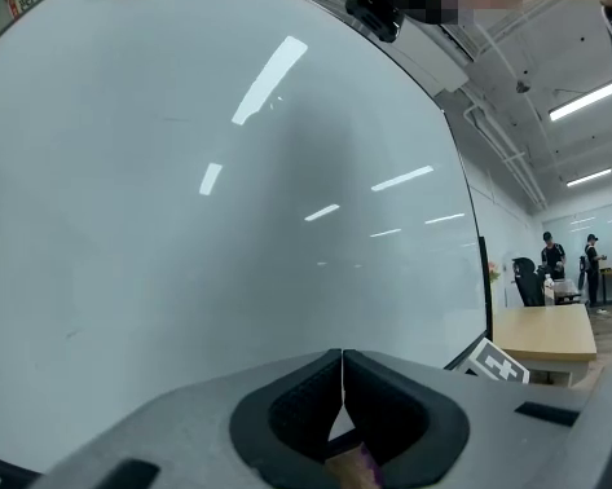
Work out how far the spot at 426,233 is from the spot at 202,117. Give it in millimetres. About 370 mm.
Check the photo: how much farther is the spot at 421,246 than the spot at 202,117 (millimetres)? It's 135 mm deeper.
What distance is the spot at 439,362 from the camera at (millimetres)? Roughly 271 mm from the viewpoint.
